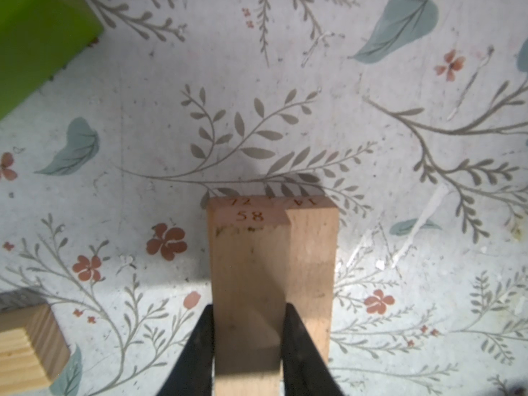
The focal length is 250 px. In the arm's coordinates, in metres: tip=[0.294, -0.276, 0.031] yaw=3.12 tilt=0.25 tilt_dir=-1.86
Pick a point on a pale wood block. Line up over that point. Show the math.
Pale wood block: at (247, 263)
Where the gripper would land: (246, 320)
Gap right in the picture ≈ -0.001 m
Gap up in the picture ≈ 0.029 m
Picture right, in the arm's axes = (cos(yaw), sin(yaw)) = (cos(3.12), sin(3.12)) = (-1.000, 0.022)
Picture up, in the arm's axes = (-sin(yaw), cos(yaw)) = (-0.022, -1.000)
Move = gap right × picture right + gap up × picture up = -0.001 × (-1.000, 0.022) + 0.029 × (-0.022, -1.000) = (0.000, -0.029) m
Goal = tip + move = (0.294, -0.276) + (0.000, -0.029) = (0.294, -0.305) m
Distance to move = √(0.000² + (-0.029)²) = 0.029 m
Lined up before moving (within 0.02 m)? 0.029 ≥ 0.02, so no
